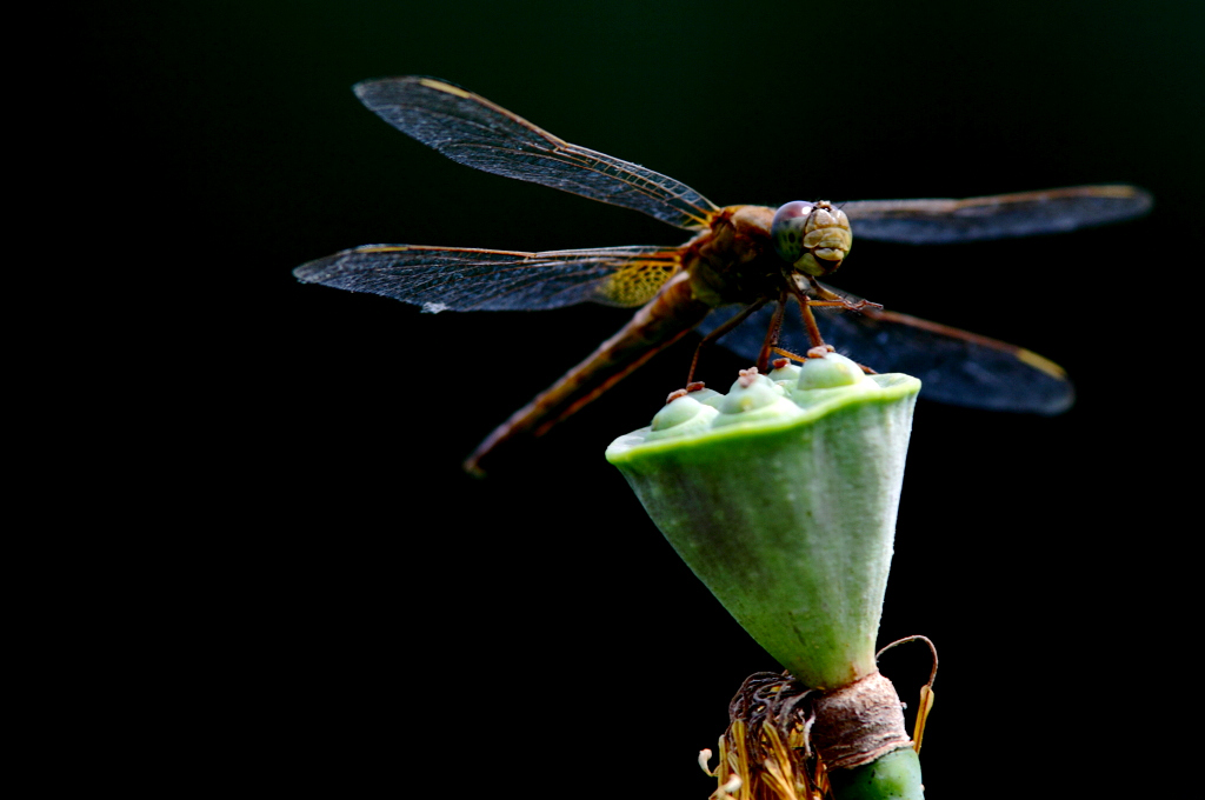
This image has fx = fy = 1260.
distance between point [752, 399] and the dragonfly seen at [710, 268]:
1 inch
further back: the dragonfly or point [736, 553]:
the dragonfly
